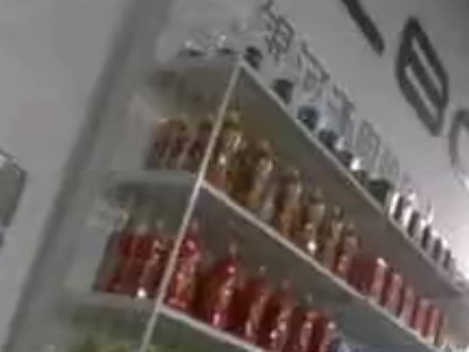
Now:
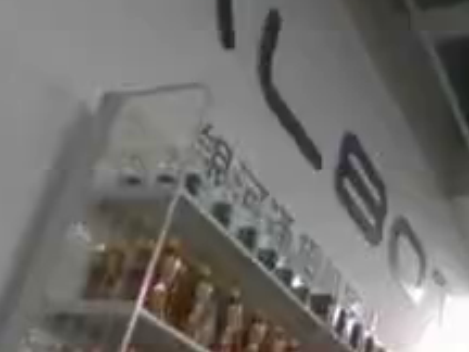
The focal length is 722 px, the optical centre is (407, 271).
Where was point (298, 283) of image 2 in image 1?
[357, 167]
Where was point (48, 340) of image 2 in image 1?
[115, 208]
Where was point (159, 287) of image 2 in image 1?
[221, 161]
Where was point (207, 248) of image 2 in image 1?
[267, 125]
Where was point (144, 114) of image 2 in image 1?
out of view
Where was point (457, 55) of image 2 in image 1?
out of view
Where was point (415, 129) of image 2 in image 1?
out of view
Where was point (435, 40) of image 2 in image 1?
out of view
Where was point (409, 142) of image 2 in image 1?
out of view
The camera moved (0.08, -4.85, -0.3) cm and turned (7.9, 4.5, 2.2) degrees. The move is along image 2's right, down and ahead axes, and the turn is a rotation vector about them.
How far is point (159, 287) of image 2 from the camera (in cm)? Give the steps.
Match in image 1: (221, 161)
Lens distortion: small
With the camera's turn undone = (221, 161) rotated by (-7.9, -4.5, -2.2) degrees = (159, 268)
Disparity in y = 268 - 287 = -19 px
Pixels from centre = 268 - 271 = -3 px
Depth = (focal length · move down - pixels from centre · move ahead) / disparity = (722 · (-4.85) - (-3) · (-0.3)) / (-19) = (-3501.7 - 0.9) / (-19) = -3502.6 / (-19) = 184.3 cm
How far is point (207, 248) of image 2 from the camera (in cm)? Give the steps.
Match in image 1: (267, 125)
Lens distortion: small
With the camera's turn undone = (267, 125) rotated by (-7.9, -4.5, -2.2) degrees = (206, 231)
Disparity in y = 231 - 248 = -17 px
Pixels from centre = 231 - 271 = -40 px
Depth = (focal length · move down - pixels from centre · move ahead) / disparity = (722 · (-4.85) - (-40) · (-0.3)) / (-17) = (-3501.7 - 12) / (-17) = -3513.7 / (-17) = 206.7 cm
